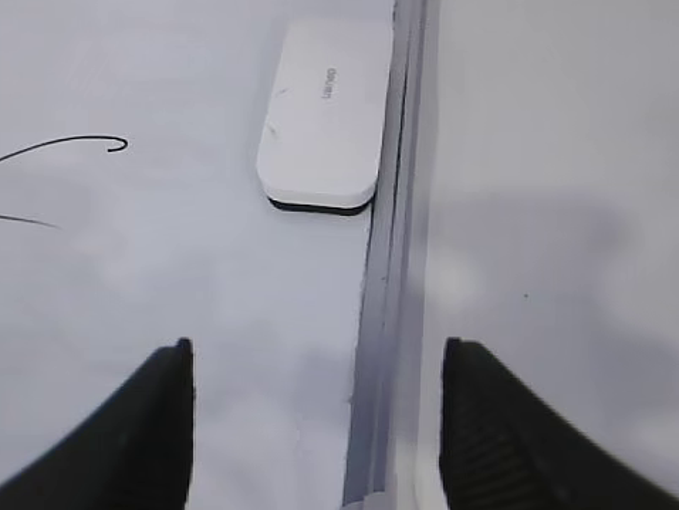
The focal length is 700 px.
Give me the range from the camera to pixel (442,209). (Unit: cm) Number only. 38.0
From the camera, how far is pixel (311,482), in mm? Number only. 294
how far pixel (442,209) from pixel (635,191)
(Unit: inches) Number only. 4.2
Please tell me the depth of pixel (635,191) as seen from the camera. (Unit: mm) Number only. 388
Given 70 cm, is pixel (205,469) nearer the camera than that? yes
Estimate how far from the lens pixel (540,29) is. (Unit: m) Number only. 0.458
